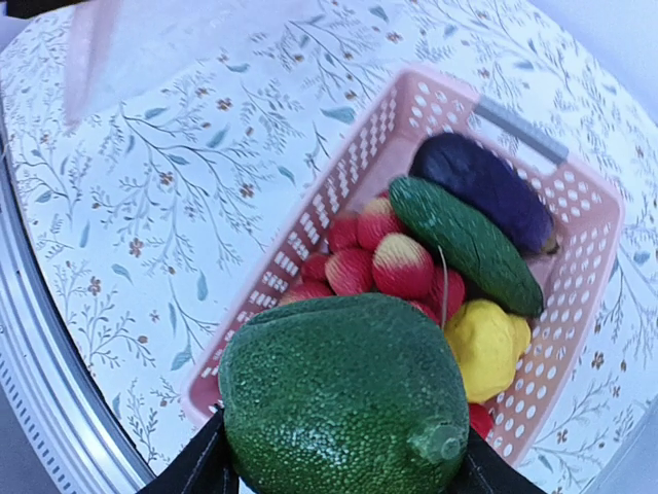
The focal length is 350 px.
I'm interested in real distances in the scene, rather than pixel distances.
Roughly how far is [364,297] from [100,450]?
1.154 feet

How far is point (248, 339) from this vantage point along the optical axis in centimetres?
8.2

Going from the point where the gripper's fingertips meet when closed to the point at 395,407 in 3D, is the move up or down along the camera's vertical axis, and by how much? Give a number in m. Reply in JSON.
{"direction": "up", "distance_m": 0.019}

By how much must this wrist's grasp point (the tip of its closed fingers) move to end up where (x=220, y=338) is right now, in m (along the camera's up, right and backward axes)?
(-0.004, -0.067, -0.105)

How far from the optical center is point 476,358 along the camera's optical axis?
0.20 metres

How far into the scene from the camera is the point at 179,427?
0.26m

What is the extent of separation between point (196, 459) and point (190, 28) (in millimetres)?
466

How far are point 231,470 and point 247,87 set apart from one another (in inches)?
13.80

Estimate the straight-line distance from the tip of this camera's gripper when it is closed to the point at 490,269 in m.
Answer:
0.15

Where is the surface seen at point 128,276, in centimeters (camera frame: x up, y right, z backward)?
(-3.0, -19.4, -29.6)

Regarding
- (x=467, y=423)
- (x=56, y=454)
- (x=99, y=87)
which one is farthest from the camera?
(x=99, y=87)

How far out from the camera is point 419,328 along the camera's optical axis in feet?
0.27

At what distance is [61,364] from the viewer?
0.915 feet

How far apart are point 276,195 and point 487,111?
0.19 meters

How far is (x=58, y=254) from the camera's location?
0.31 meters

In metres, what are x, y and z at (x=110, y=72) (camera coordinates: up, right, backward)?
(0.225, -0.289, -0.359)

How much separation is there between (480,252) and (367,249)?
0.07 metres

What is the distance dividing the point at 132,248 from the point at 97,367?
126 millimetres

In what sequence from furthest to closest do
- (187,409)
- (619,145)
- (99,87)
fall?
(99,87)
(619,145)
(187,409)

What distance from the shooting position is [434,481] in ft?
0.20

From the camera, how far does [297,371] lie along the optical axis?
0.07 meters

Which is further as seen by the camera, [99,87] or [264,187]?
[99,87]

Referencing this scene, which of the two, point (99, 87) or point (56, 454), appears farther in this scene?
point (99, 87)

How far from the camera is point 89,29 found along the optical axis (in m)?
0.39

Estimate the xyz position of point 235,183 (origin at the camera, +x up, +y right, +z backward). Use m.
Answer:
(0.056, -0.087, -0.310)

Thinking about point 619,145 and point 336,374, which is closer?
point 336,374

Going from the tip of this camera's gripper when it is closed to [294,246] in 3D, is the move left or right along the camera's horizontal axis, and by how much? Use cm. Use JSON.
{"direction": "left", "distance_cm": 2.5}
